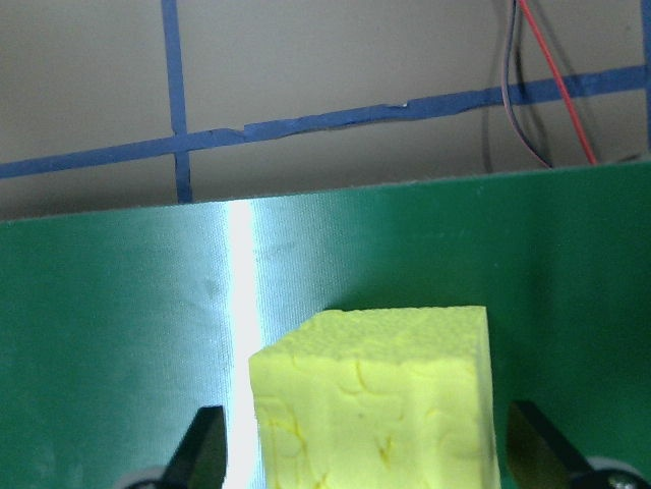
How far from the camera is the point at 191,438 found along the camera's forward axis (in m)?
0.12

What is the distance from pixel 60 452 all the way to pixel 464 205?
0.22 metres

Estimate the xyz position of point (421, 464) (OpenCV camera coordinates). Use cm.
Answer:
(2.4, 5.7, 12.2)

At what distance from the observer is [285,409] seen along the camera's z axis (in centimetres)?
13.3

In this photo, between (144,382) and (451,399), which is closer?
(451,399)

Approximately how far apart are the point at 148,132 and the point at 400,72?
152 millimetres

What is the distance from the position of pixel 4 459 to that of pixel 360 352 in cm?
22.0

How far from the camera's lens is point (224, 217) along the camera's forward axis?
7.51 inches

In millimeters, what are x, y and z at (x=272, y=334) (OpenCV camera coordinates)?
(-23, 36, 189)

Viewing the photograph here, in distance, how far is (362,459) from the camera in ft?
0.42

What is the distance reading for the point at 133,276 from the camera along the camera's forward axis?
0.680 feet

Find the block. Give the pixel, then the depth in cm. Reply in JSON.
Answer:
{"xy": [376, 398], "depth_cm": 12.4}

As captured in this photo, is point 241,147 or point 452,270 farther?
point 241,147

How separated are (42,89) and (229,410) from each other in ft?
0.81

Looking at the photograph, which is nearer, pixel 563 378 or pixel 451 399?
pixel 451 399

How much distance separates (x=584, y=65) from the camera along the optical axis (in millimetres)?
207

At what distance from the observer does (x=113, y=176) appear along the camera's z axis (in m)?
0.29

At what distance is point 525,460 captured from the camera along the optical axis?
132mm
